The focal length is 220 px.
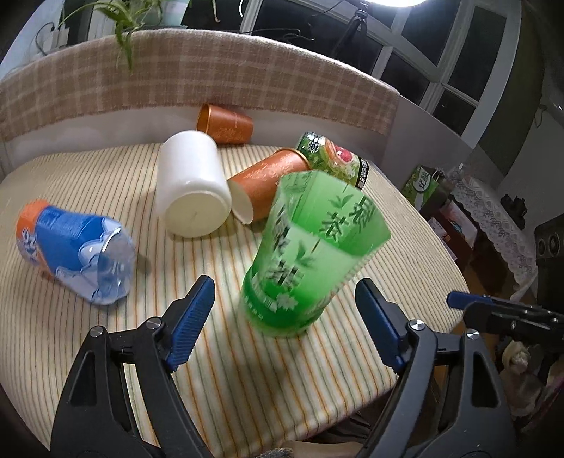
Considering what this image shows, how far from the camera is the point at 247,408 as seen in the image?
113mm

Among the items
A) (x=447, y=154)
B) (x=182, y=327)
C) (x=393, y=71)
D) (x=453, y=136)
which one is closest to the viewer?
(x=182, y=327)

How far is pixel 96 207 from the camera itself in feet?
0.610

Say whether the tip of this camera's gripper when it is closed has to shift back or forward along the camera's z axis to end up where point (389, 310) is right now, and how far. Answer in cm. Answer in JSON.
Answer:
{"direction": "back", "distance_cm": 4.9}

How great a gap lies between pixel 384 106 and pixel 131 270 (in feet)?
1.876

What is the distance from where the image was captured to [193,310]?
3.33 inches

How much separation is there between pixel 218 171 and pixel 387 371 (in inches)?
9.98

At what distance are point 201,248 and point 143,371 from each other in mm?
161

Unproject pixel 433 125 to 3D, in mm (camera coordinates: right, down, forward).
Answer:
(509, -335, 548)

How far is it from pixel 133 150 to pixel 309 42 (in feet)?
1.582

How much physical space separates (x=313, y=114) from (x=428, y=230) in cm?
32.9

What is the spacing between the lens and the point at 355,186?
0.855 ft

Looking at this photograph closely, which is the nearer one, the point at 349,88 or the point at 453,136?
the point at 349,88

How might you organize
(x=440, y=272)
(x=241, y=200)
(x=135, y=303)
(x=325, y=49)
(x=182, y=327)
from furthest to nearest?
(x=325, y=49), (x=440, y=272), (x=241, y=200), (x=135, y=303), (x=182, y=327)

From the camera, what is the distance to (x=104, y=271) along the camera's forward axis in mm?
105

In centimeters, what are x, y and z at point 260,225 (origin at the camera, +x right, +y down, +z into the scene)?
(-2.5, 0.1, 24.6)

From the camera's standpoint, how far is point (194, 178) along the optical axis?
6.49 inches

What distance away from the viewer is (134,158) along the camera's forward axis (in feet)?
0.868

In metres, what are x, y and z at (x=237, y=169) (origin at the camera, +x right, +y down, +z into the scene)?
(-0.067, -0.082, 0.310)

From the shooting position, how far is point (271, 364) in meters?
0.144

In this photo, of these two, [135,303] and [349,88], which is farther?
[349,88]

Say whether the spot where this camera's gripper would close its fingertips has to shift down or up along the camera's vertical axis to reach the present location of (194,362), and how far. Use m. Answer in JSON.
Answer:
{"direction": "down", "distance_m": 0.068}

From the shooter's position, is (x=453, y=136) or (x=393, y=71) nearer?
(x=453, y=136)

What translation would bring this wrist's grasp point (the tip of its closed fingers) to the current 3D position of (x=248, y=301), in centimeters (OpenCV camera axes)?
(-2.3, 1.8, 1.1)

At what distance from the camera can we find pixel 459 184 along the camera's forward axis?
82.2 cm

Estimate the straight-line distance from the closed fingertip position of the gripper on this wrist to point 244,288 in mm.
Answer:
34

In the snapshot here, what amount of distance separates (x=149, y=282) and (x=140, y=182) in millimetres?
147
